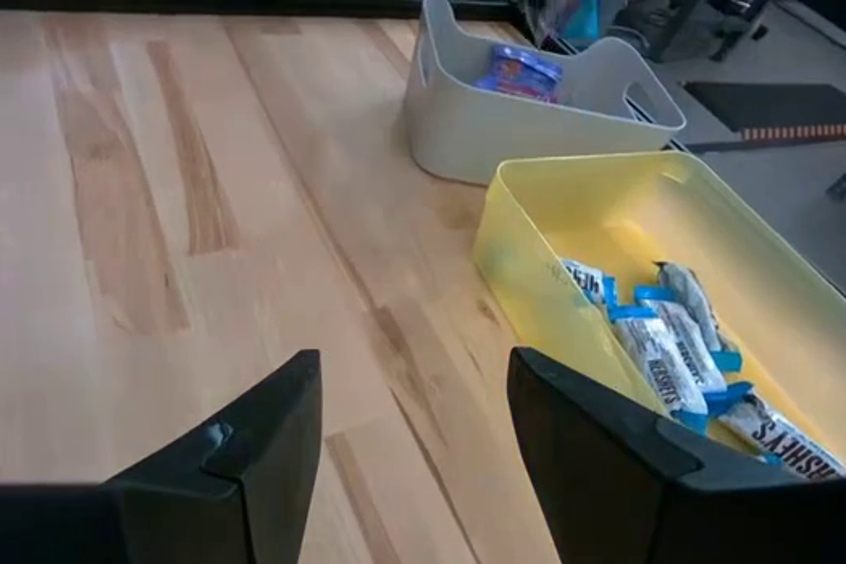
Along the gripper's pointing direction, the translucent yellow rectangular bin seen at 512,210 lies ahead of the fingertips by 204 millimeters.
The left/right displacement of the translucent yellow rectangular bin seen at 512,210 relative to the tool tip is 66 millimeters to the right.
